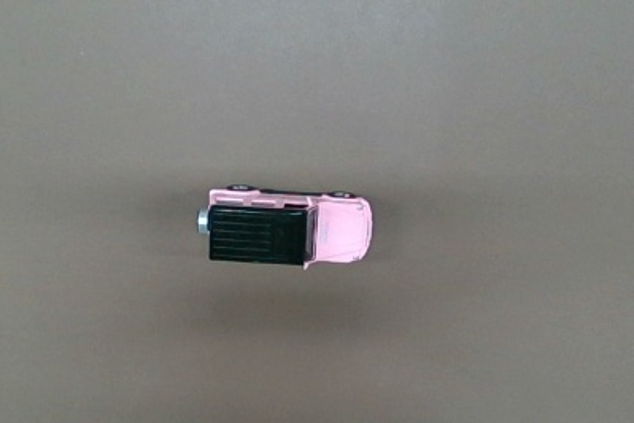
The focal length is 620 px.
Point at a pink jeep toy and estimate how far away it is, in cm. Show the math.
Position in the image: (251, 225)
Endpoints: (282, 263), (287, 191)
Span in the image = √((287 - 282)² + (263 - 191)²) = 72 px
Physical span ≈ 5.0 cm
Distance = focal length · physical span / span in the image = 620 · 5.0 / 72 = 43.1 cm
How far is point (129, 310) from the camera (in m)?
0.520
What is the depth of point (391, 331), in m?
0.517
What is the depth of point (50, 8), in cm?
45.9
